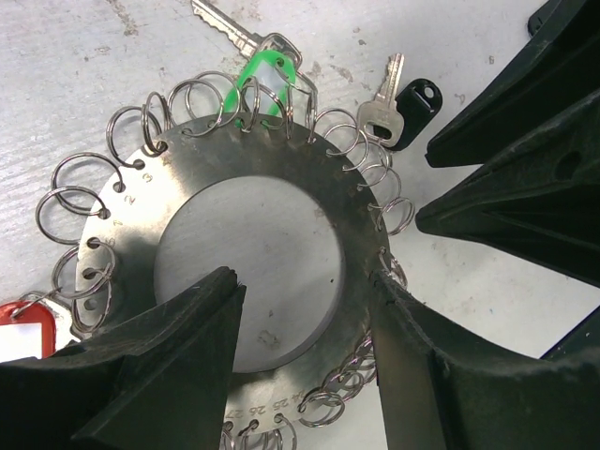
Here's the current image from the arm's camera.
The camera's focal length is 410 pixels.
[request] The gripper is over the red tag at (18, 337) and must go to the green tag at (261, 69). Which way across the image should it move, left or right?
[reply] Right
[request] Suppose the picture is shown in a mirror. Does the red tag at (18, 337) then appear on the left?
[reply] No
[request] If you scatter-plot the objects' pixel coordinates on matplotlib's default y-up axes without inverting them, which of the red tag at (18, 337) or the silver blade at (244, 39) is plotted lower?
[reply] The silver blade
